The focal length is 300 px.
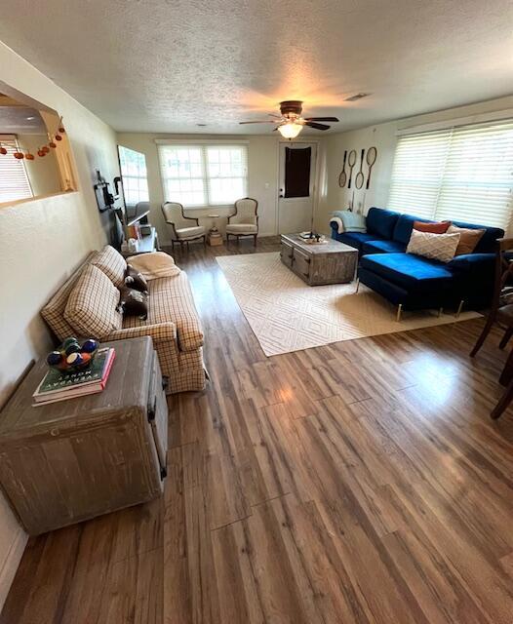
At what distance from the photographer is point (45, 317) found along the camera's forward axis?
1820mm

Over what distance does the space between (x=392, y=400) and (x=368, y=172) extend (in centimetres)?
494

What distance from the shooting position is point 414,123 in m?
4.40

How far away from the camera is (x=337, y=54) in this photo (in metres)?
1.96

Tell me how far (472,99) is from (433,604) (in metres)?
4.55

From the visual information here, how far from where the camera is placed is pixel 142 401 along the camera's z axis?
1330 mm

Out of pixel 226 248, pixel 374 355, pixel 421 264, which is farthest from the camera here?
pixel 226 248

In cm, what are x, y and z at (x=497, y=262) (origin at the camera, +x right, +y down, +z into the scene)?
(188, -38, 232)

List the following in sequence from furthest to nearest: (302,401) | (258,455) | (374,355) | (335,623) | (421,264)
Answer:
(421,264) → (374,355) → (302,401) → (258,455) → (335,623)

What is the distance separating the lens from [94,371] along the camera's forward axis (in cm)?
141

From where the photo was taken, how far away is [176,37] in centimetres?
169

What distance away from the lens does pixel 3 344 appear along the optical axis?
1.39 m

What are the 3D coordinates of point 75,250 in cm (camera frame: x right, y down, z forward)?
(-163, -56, 268)

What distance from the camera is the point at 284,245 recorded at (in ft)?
16.7

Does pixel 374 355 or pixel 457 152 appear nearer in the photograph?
pixel 374 355

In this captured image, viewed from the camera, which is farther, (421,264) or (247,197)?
(247,197)

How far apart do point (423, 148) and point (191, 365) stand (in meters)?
4.61

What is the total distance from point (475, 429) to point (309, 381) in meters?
1.10

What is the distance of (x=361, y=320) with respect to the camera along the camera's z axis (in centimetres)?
333

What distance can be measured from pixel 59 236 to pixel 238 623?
258cm

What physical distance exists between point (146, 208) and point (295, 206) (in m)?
3.78

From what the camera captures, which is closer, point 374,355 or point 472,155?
point 374,355

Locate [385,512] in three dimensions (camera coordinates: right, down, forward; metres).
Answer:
(0.63, 0.98, 1.45)
